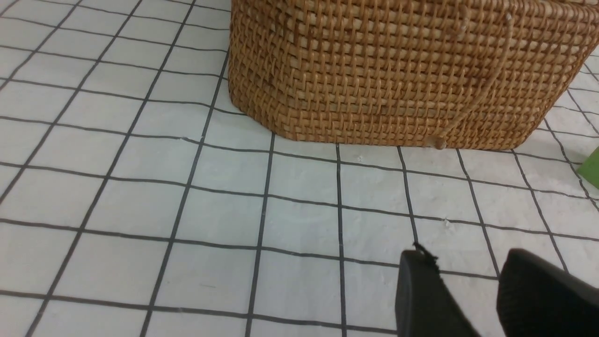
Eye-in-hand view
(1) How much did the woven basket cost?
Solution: The photo can't show that.
(2) Tell me the distance from the camera to the basket wall seen at (x=397, y=70). (Unit: centimetres) No need to be exact. Tell me briefly.
Solution: About 27 cm.
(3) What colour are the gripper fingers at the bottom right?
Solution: Black.
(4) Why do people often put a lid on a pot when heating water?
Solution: A lid keeps heat in, so the water boils faster.
(5) Is it more than 20 cm from the camera to the spot at (x=22, y=32)?
Solution: Yes
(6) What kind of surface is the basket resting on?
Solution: A white surface with a dark grid.
